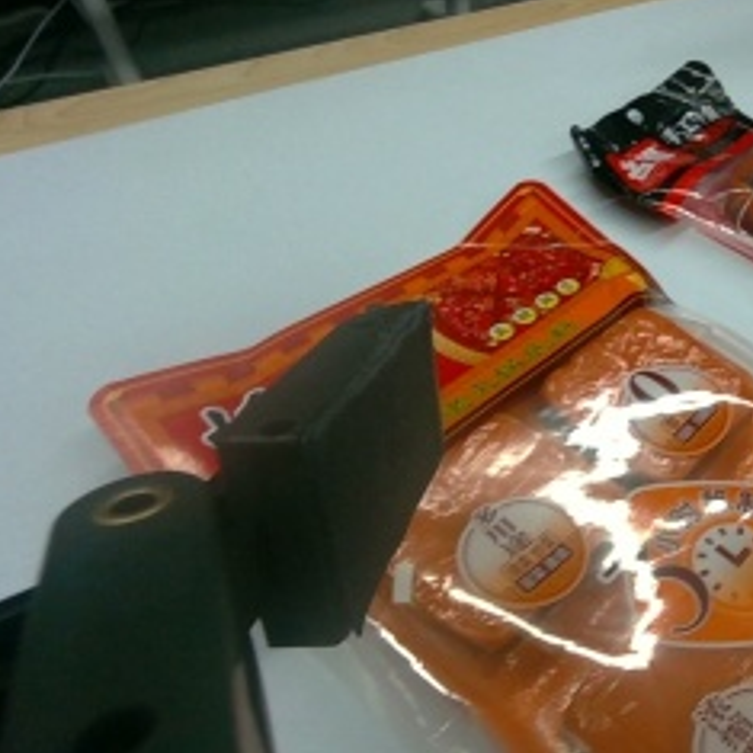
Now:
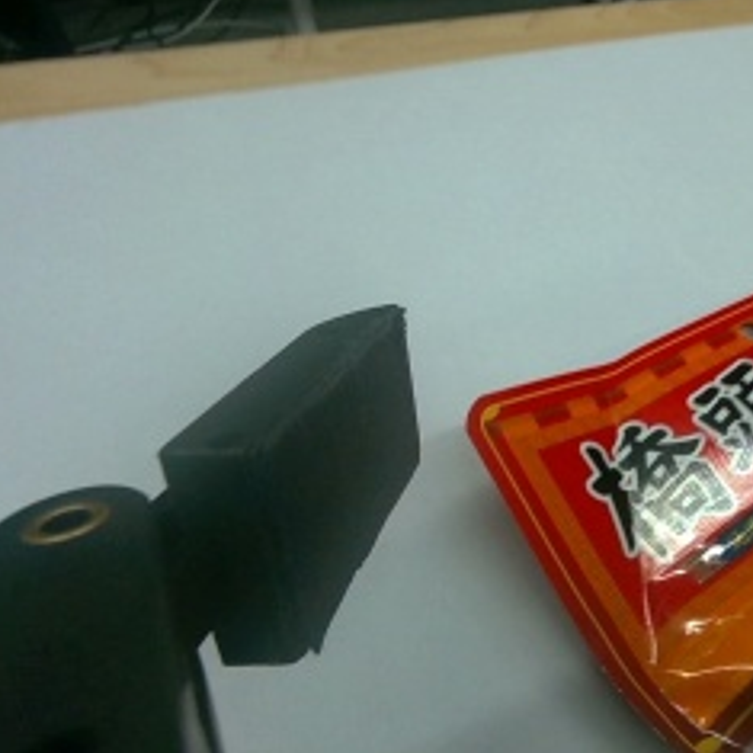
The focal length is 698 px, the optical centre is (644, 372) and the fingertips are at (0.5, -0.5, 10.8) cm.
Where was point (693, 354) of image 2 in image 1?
[318, 333]
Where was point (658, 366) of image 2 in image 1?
[286, 346]
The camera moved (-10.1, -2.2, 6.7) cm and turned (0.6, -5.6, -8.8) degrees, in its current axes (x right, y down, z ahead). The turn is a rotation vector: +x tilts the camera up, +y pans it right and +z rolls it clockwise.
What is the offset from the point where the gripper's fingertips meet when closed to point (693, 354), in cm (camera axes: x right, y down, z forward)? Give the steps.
Same point in image 1: (318, 333)
Lens distortion: small
Corrected for the turn = (318, 333) rotated by (-0.6, 5.6, 8.8) degrees = (406, 299)
Disparity in x = 406 − 693 = -287 px
Pixels from centre = 406 − 644 = -238 px
Depth = (focal length × move right − pixels from centre × move ahead) ÷ disparity = (698 × (-10.1) − (-238) × 6.7) ÷ (-287) = (-7049.8 − (-1594.6)) ÷ (-287) = -5455.2 ÷ (-287) = 19.0 cm
Right of the camera = (x − centre x) × depth ÷ focal length = (693 − 644) × 19.0 ÷ 698 = 1.3 cm
Down from the camera = (y − centre y) × depth ÷ focal length = (354 − 372) × 19.0 ÷ 698 = -0.5 cm
From the fingertips = (right, down, depth) − fingertips = (1.3, -0.5, 19.0) − (0.5, -0.5, 10.8) = (0.8, 0.0, 8.2) cm
Between the fingers? no
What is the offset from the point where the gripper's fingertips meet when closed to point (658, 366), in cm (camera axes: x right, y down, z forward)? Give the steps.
Same point in image 1: (286, 346)
Lens distortion: small
Corrected for the turn = (286, 346) rotated by (-0.6, 5.6, 8.8) degrees = (375, 307)
Disparity in x = 375 − 658 = -283 px
Pixels from centre = 375 − 644 = -269 px
Depth = (focal length × move right − pixels from centre × move ahead) ÷ disparity = (698 × (-10.1) − (-269) × 6.7) ÷ (-283) = (-7049.8 − (-1802.3)) ÷ (-283) = -5247.5 ÷ (-283) = 18.5 cm
Right of the camera = (x − centre x) × depth ÷ focal length = (658 − 644) × 18.5 ÷ 698 = 0.4 cm
Down from the camera = (y − centre y) × depth ÷ focal length = (366 − 372) × 18.5 ÷ 698 = -0.2 cm
From the fingertips = (right, down, depth) − fingertips = (0.4, -0.2, 18.5) − (0.5, -0.5, 10.8) = (-0.1, 0.3, 7.7) cm
Between the fingers? no
